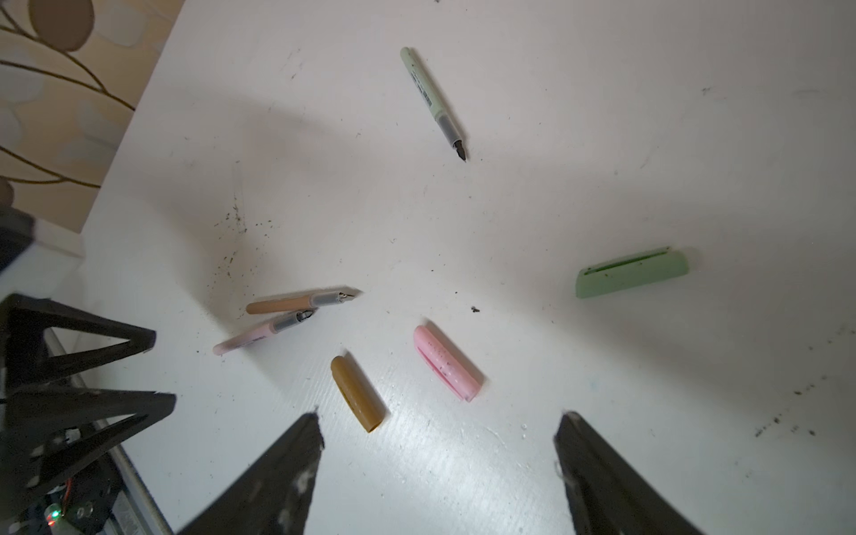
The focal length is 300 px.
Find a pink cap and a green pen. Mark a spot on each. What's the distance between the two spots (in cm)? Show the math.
Pink cap: pixel (441, 361), depth ≈ 20.3 cm
Green pen: pixel (426, 88), depth ≈ 25.6 cm
Offset across the image ≈ 20.2 cm
Depth offset = 25.6 - 20.3 = 5.3 cm
Straight-line distance = √(offset across the image² + depth offset²) = √(20.2² + 5.3²) = 20.9 cm
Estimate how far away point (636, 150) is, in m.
0.193
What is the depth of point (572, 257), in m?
0.195
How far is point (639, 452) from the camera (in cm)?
16.5
